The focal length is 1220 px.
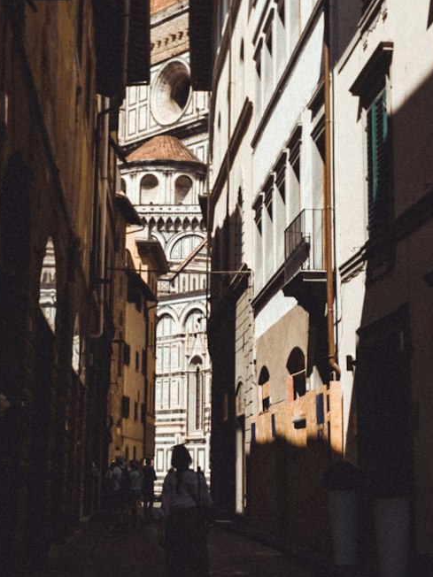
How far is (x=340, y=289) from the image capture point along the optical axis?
17.1 metres

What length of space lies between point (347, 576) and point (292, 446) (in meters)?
6.73

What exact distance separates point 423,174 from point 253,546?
9.81m

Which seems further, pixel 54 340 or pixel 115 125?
pixel 115 125

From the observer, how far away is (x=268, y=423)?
75.3ft

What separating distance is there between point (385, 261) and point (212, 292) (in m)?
23.8

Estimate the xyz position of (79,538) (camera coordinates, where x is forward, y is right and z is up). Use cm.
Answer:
(2051, -228, -414)

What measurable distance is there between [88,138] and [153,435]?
44596mm

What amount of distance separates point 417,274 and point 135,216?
116ft

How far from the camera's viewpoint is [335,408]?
1671 centimetres

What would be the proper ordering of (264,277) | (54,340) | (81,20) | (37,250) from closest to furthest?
1. (37,250)
2. (54,340)
3. (81,20)
4. (264,277)

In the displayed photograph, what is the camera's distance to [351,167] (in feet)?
54.3

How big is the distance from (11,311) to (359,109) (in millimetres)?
6746

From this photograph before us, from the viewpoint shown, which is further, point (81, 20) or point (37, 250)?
point (81, 20)

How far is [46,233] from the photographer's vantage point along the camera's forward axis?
1312cm

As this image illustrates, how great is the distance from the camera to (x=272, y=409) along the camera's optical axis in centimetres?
2246

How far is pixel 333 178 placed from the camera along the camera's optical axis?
17.6 metres

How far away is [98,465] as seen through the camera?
3392cm

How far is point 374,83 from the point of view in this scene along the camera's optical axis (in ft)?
49.3

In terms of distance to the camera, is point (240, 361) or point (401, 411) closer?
point (401, 411)

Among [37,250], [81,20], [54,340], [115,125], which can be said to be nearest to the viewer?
[37,250]

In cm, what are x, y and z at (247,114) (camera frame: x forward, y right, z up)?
(2809, 72, 403)

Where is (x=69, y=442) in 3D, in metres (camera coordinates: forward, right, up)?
(20.60, -2.47, -2.58)
